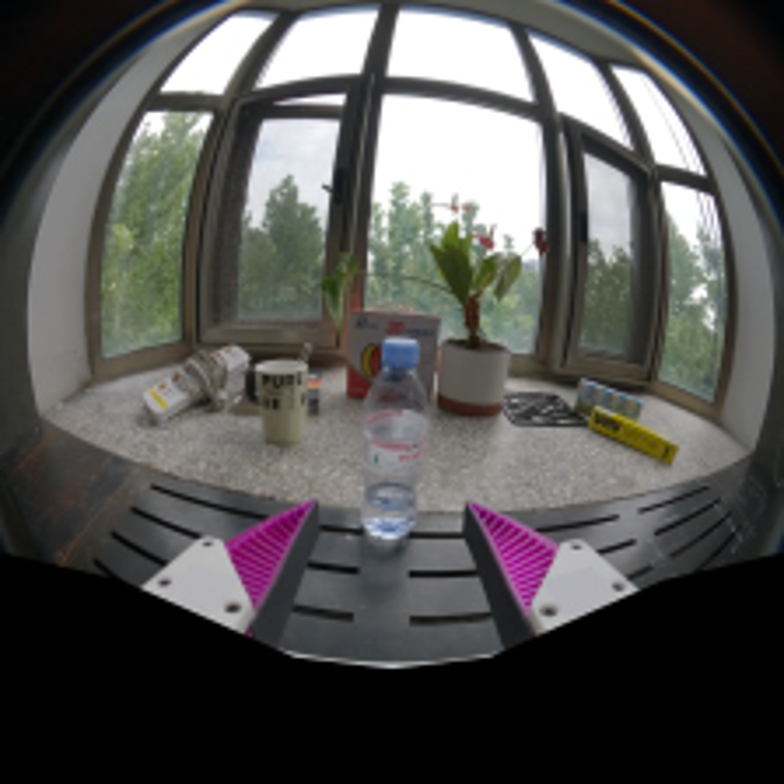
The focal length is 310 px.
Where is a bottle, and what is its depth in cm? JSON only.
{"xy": [397, 404], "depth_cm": 26.3}
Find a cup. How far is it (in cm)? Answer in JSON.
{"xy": [281, 386], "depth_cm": 46.3}
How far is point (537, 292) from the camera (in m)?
0.987
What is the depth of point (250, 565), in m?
0.088
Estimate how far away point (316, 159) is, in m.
0.801
